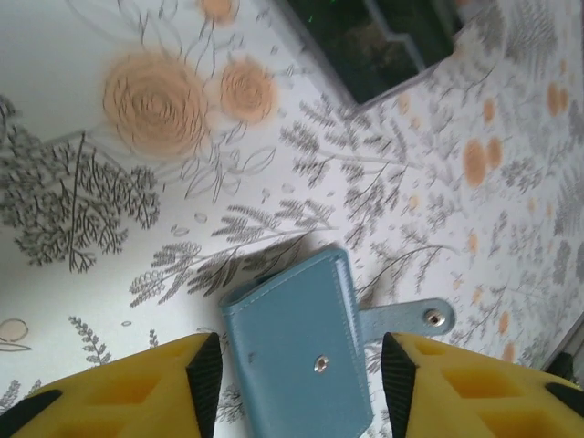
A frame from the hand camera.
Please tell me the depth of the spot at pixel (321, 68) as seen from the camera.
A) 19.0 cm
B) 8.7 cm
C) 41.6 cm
A)

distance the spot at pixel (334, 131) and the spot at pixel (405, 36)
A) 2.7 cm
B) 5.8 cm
B)

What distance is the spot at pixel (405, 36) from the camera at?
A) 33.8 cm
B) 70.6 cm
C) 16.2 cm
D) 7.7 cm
C)

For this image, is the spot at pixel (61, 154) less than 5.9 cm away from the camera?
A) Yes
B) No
B)

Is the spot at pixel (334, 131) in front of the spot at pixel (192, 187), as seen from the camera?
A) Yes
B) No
B)

